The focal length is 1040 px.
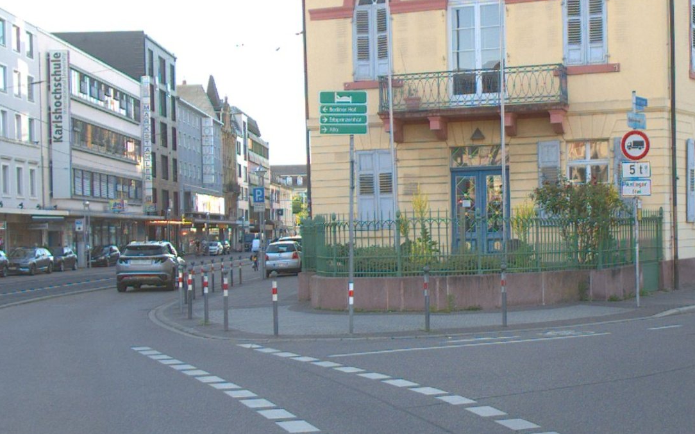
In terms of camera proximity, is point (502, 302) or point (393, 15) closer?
point (502, 302)

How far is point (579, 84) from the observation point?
25.7 meters

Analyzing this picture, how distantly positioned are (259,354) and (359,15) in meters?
15.8

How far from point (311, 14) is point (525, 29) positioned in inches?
232

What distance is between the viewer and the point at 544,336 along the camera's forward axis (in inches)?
584

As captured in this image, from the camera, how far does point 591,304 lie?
20.3 metres

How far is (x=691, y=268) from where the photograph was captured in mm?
26061

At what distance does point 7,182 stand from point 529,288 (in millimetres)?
54106

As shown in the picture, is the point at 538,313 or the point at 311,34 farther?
the point at 311,34

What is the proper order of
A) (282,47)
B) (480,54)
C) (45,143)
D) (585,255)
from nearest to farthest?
(585,255) → (480,54) → (282,47) → (45,143)

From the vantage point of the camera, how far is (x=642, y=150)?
20381 mm

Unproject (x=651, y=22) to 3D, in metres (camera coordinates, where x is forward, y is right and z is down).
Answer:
(25.06, 7.49, -4.56)

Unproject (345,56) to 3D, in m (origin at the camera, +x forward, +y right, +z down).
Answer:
(27.94, -0.03, -4.10)

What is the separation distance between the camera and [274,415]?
344 inches

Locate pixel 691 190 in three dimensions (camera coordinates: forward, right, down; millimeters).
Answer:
(26041, 8831, -665)

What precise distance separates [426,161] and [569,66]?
4.35 metres

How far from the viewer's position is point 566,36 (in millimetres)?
25805

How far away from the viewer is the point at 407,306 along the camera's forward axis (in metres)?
19.8

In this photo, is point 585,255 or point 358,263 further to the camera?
point 585,255

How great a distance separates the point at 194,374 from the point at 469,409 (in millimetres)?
3847

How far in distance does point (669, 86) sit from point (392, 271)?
9366 mm

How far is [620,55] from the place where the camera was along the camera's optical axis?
25319 millimetres

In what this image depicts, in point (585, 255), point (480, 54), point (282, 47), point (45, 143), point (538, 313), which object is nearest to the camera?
point (538, 313)
